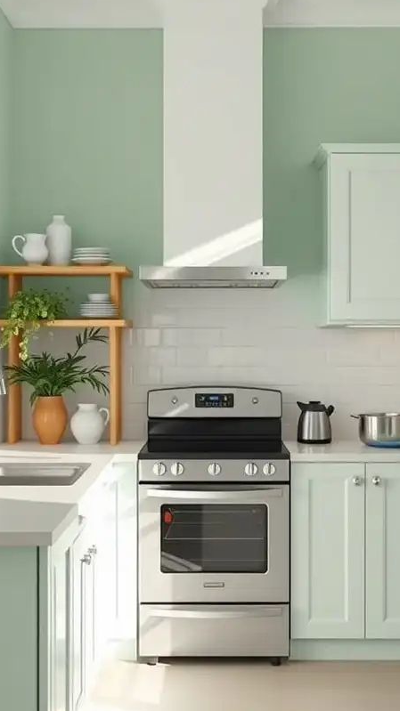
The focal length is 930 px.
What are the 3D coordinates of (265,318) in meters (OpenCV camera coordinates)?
(0.34, -0.19, 4.77)

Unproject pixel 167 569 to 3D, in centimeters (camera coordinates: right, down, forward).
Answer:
(-14, 94, 412)

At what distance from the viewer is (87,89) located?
4754 millimetres

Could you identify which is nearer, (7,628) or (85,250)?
(7,628)

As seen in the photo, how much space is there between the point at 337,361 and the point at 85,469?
5.33 feet

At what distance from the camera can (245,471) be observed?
4.09 m

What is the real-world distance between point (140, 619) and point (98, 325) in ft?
4.47

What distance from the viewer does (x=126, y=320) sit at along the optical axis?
452 centimetres

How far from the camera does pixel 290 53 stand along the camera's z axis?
4.75m

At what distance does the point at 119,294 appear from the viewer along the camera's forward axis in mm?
4694

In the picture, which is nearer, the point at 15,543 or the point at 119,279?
the point at 15,543

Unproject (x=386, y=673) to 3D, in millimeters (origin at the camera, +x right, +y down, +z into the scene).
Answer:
(812, 1387, 4052)

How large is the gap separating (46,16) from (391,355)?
2451 mm

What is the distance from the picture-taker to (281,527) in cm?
410

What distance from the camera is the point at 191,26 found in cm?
445

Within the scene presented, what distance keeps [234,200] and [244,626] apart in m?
1.96

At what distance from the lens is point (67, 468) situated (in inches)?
147

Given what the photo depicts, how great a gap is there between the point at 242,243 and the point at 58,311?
94cm

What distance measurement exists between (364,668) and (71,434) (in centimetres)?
181

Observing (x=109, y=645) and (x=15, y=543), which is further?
(x=109, y=645)

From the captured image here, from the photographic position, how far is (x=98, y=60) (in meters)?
4.75
